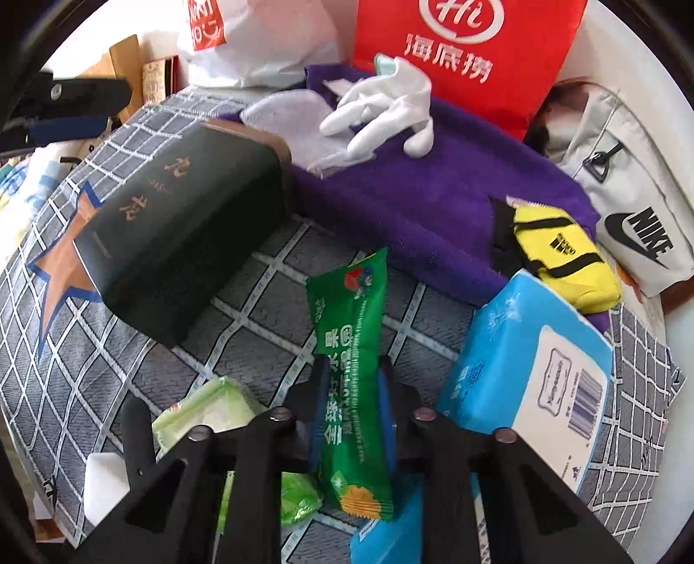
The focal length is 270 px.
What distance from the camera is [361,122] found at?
222 millimetres

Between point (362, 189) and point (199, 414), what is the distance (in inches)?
6.84

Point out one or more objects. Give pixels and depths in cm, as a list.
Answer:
- checked blanket (269, 313): 14.5 cm
- light green pack (208, 417): 9.6 cm
- blue tissue pack (534, 368): 8.7 cm

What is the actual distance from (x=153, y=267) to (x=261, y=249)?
3.04 inches

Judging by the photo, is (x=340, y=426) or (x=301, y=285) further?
(x=301, y=285)

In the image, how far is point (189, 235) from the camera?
9.9 centimetres

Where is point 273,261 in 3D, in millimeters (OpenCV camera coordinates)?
(-48, -20, 157)

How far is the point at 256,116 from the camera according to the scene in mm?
177

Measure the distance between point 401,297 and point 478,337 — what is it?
5.2cm

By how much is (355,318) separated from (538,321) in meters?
0.084

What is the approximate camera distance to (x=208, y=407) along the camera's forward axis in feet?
0.321

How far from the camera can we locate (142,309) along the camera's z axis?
0.090m

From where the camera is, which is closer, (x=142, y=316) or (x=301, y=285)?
(x=142, y=316)

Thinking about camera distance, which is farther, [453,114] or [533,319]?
[453,114]

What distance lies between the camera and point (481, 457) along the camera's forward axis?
0.202 feet

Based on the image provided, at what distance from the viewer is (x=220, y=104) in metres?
0.235

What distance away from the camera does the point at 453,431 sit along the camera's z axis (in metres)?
0.068

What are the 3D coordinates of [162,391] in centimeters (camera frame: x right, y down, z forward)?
(-10.8, 5.5, 11.6)
